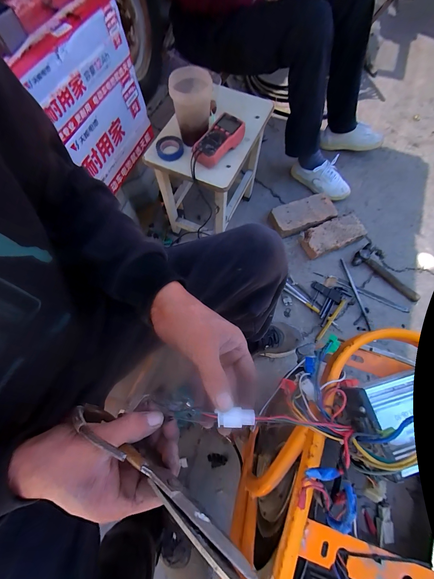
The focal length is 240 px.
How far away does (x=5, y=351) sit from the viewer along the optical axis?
23.3 centimetres

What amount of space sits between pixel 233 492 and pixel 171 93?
0.96m

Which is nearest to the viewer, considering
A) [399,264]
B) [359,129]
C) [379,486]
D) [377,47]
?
[379,486]

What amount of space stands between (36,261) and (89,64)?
53.9cm

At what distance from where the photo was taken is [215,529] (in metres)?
0.16

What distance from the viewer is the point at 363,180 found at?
3.405 ft

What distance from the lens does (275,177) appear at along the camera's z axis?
1.10 metres

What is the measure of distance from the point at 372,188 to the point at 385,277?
414mm

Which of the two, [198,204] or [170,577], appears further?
[198,204]

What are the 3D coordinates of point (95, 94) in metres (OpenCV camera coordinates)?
(-0.278, -0.446, 0.554)

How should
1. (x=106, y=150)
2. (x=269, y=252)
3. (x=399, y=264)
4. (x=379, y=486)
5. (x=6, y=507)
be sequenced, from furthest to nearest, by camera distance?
1. (x=399, y=264)
2. (x=106, y=150)
3. (x=269, y=252)
4. (x=379, y=486)
5. (x=6, y=507)

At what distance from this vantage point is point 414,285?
872 millimetres

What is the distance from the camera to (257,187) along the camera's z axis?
3.292 ft

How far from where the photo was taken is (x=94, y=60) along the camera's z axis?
0.52 metres

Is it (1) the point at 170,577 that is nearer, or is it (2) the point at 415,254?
(1) the point at 170,577

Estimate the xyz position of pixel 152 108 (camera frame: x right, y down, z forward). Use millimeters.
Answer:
(-301, -838, 1119)

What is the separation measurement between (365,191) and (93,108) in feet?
3.37

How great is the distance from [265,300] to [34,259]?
0.30 meters

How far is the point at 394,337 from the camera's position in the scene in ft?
0.85

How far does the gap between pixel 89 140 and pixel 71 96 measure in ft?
0.30

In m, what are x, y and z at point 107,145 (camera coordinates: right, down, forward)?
(-0.290, -0.380, 0.641)

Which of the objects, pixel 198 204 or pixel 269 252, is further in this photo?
pixel 198 204

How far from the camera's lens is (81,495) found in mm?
190
